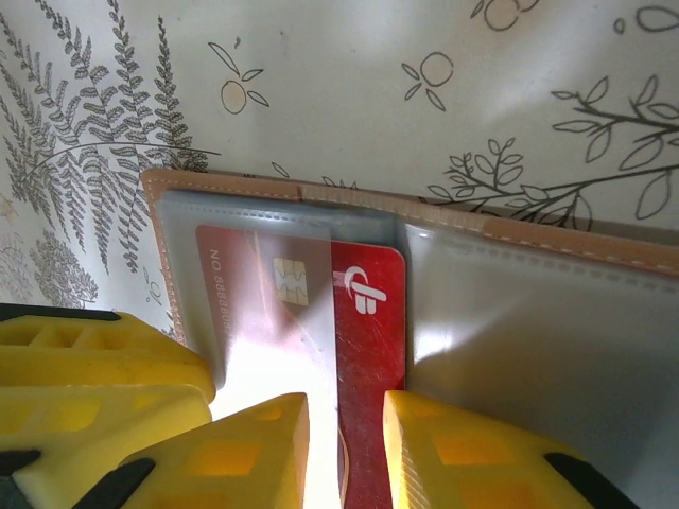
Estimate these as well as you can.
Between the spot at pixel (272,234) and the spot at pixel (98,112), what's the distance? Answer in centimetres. 8.9 cm.
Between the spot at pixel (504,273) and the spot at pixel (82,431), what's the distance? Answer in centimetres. 9.1 cm.
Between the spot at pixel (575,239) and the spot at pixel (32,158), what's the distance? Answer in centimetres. 21.1 cm.
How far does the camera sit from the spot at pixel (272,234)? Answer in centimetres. 9.6 cm.
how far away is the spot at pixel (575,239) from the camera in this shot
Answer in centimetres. 6.6 cm.
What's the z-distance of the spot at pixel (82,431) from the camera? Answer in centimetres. 8.7 cm.
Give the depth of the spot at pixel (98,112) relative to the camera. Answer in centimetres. 13.8 cm.
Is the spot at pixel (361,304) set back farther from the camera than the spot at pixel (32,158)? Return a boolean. False
